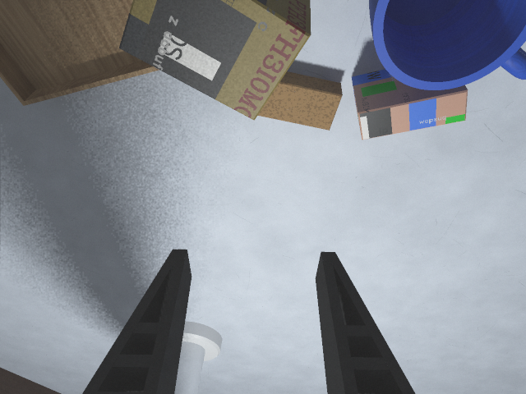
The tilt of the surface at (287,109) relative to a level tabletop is 0°.
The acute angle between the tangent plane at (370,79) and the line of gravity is 0°.
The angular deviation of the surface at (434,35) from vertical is 6°.
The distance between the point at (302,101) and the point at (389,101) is 5.8 cm.
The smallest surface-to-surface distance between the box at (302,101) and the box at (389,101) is 0.7 cm.
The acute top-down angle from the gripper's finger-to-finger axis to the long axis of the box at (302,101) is 9°.
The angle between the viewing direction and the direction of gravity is 44°.
